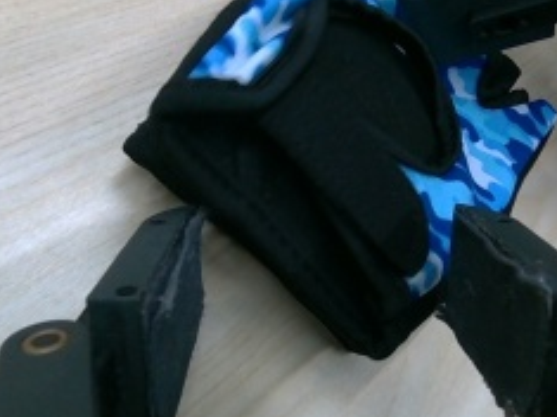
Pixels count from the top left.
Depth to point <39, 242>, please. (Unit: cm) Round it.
10 cm or so.

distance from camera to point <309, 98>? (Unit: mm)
I'd estimate 113 mm.

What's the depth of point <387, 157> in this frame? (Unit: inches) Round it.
Maybe 5 in.

